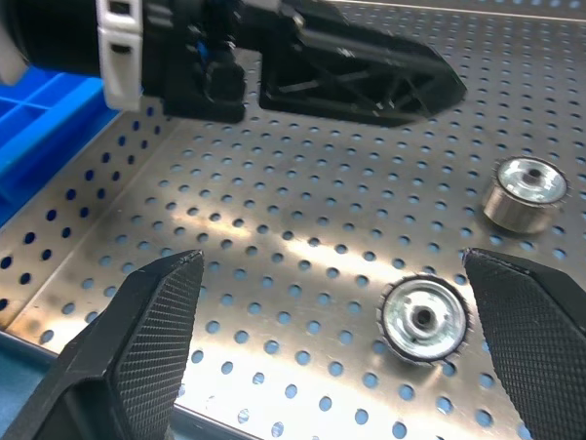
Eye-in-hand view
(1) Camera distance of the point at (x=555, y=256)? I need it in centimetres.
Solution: 22.6 cm
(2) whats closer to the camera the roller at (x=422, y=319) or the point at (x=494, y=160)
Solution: the roller at (x=422, y=319)
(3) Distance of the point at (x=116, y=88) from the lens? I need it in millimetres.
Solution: 124 mm
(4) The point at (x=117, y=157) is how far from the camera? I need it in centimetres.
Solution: 27.5 cm
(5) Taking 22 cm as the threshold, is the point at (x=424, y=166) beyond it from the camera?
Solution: yes
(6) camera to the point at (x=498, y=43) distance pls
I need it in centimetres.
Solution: 37.4 cm
